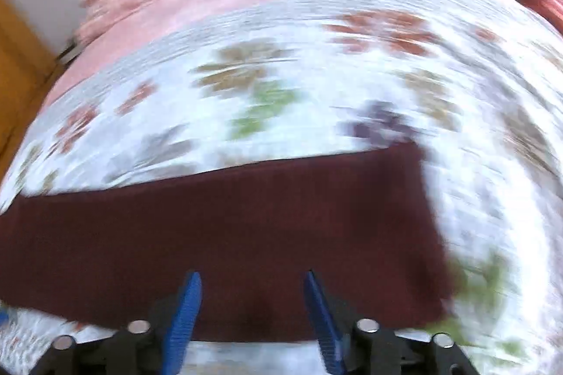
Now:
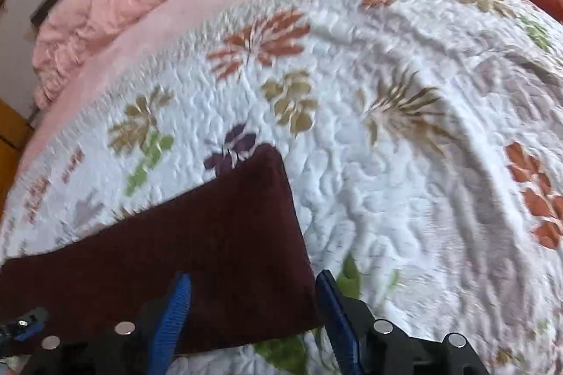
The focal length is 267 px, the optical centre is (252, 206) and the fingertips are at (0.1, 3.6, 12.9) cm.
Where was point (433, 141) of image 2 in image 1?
[539, 169]
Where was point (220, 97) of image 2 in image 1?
[348, 70]
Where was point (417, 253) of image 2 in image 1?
[535, 254]
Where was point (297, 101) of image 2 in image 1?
[434, 99]
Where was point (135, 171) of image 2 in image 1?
[239, 118]
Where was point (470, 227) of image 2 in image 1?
[560, 241]
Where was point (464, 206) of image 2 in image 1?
[558, 225]
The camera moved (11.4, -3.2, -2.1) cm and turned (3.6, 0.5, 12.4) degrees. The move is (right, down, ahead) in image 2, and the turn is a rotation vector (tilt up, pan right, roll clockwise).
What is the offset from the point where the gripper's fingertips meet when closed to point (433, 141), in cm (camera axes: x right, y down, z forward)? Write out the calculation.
Same point in image 1: (539, 169)
Lens distortion: too large to triangulate
Depth ≈ 15.7 cm
Right of the camera ≈ 13.1 cm
Down from the camera ≈ -4.7 cm
From the fingertips = (right, down, depth) - fingertips = (13.1, -4.7, 15.7) - (0.1, 3.6, 12.9) = (13.0, -8.3, 2.8) cm
Would closing now pinch that exact spot? no
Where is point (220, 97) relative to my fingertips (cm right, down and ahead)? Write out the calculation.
Same point in image 1: (348, 70)
Lens distortion: too large to triangulate
Depth ≈ 29.3 cm
Right of the camera ≈ -3.8 cm
Down from the camera ≈ -12.8 cm
From the fingertips = (right, down, depth) - fingertips = (-3.8, -12.8, 29.3) - (0.1, 3.6, 12.9) = (-3.9, -16.4, 16.4) cm
Would closing now pinch that exact spot? no
